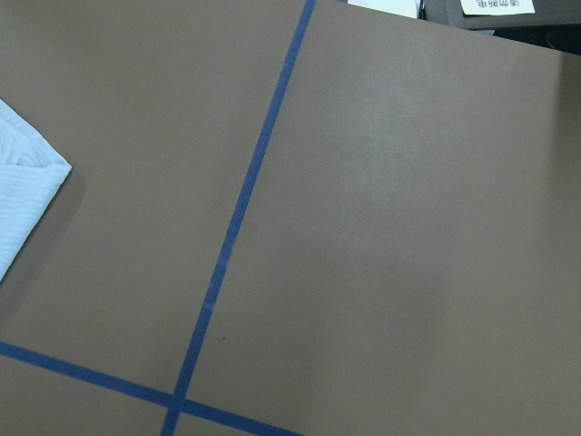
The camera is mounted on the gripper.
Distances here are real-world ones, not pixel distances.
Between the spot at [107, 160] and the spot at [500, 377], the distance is 38.5 cm.
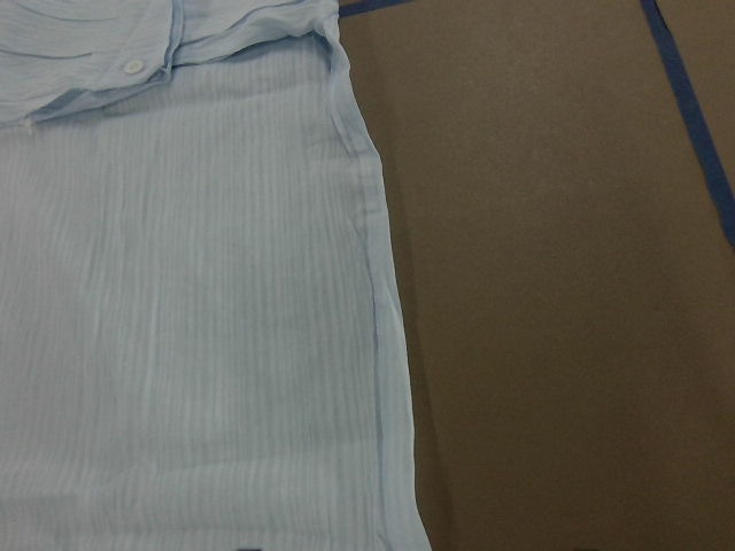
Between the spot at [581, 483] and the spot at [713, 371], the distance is 7.5 cm.
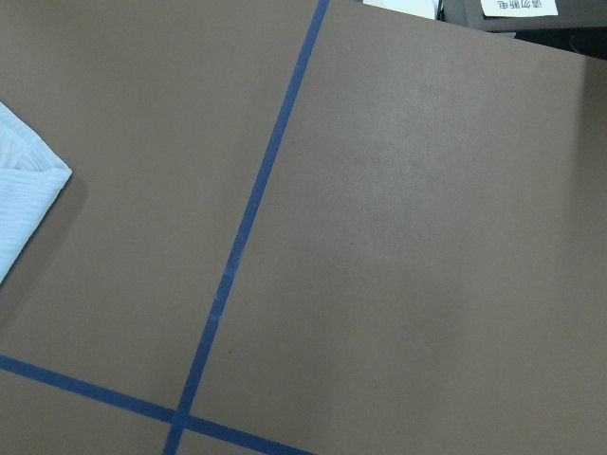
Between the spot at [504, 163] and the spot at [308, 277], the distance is 19.8 cm.
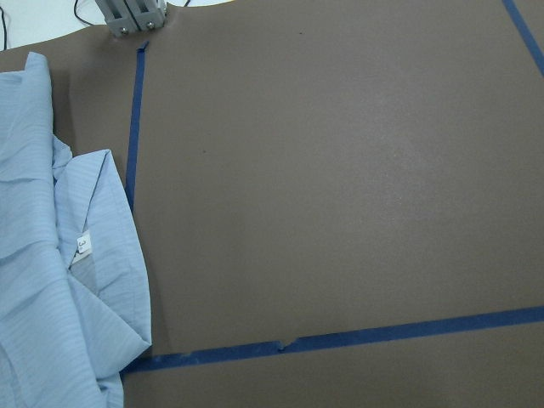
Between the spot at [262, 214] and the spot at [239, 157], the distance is 6.5 cm.
